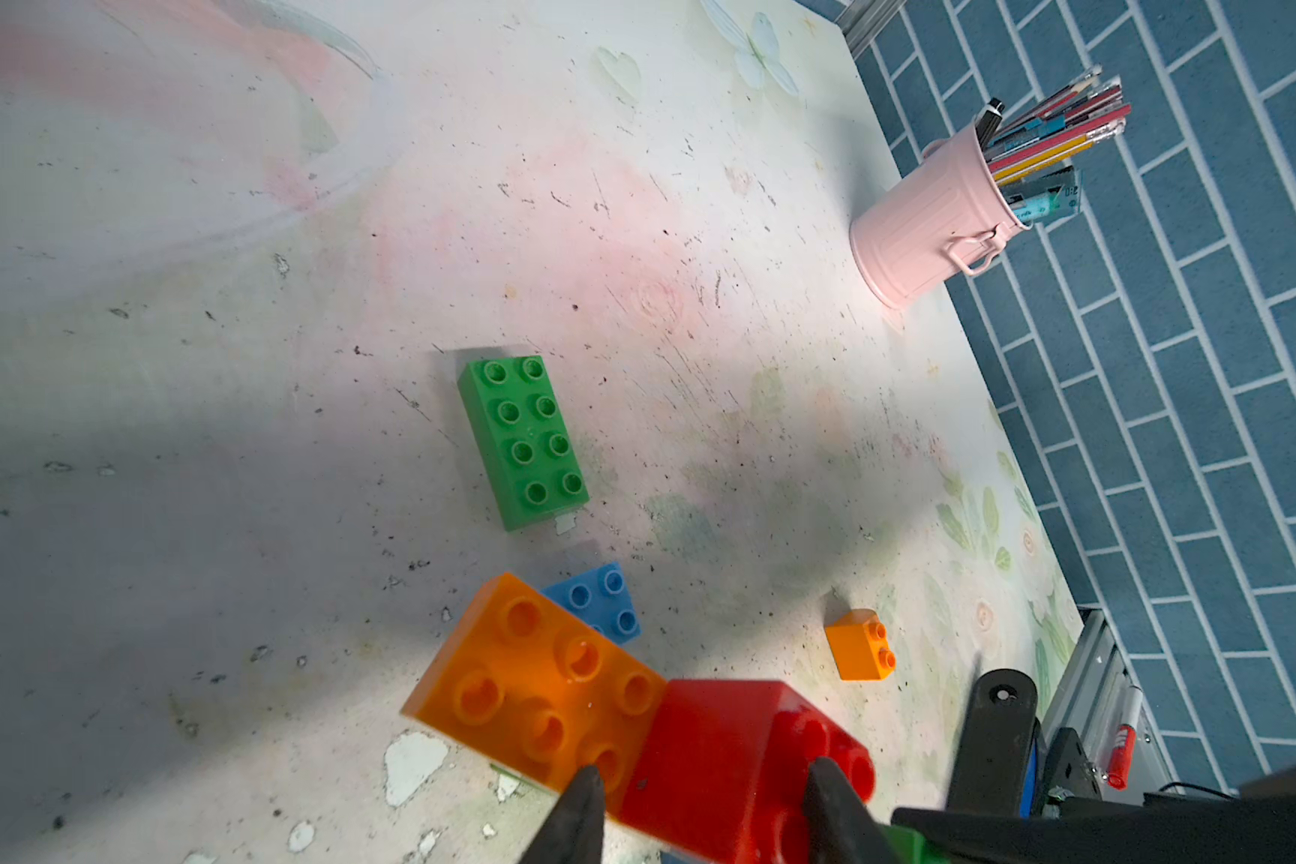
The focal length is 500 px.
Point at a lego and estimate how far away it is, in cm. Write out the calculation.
Pixel: (517, 423)
Edge pixels: (494, 359), (549, 518)
Apparent span = √((549 - 494)² + (518 - 359)²) = 168 px
True span ≈ 6.4 cm
Depth = focal length · true span / apparent span = 500 · 6.4 / 168 = 19.0 cm
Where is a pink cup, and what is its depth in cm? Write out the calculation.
Pixel: (942, 223)
Edge pixels: (903, 178), (958, 273)
Apparent span = √((958 - 903)² + (273 - 178)²) = 110 px
True span ≈ 8.7 cm
Depth = focal length · true span / apparent span = 500 · 8.7 / 110 = 39.5 cm
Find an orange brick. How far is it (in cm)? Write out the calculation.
Pixel: (527, 688)
Edge pixels: (448, 639), (643, 740)
Apparent span = √((643 - 448)² + (740 - 639)²) = 220 px
True span ≈ 4.6 cm
Depth = focal length · true span / apparent span = 500 · 4.6 / 220 = 10.5 cm
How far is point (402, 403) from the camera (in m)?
0.198
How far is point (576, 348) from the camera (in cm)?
25.3
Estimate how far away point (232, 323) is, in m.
0.173
